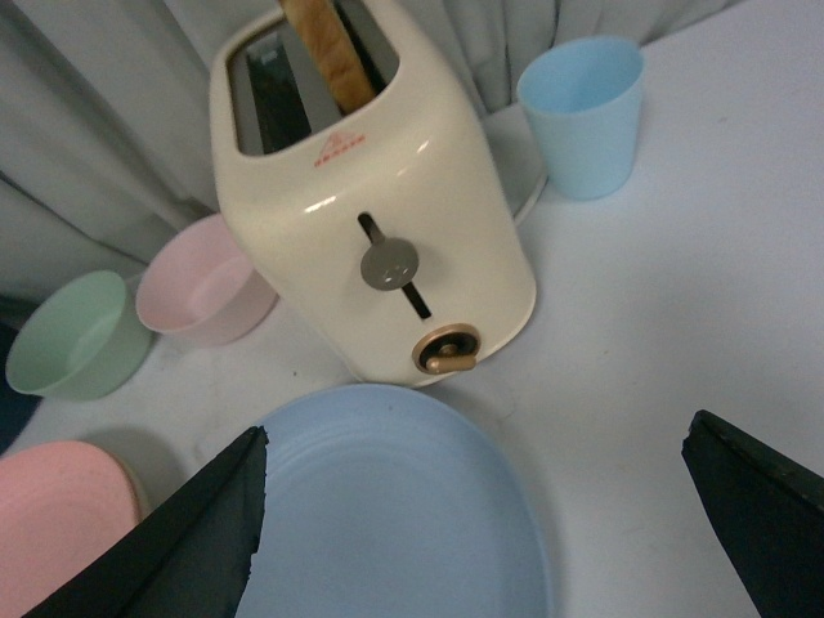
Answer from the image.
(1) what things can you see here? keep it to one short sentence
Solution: there's a toaster with bread in it, a blue plate, a pink plate, a green bowl, a pink bowl and a light blue cup.
(2) Identify whether the blue plate at (385, 514) is left or right of the gripper in the image.
Solution: left
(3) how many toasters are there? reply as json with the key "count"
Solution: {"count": 1}
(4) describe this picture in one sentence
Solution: a gripper reaches over a white table set with pastel plates, bowls and a cup around a cream toaster, with a grey curtain behind.
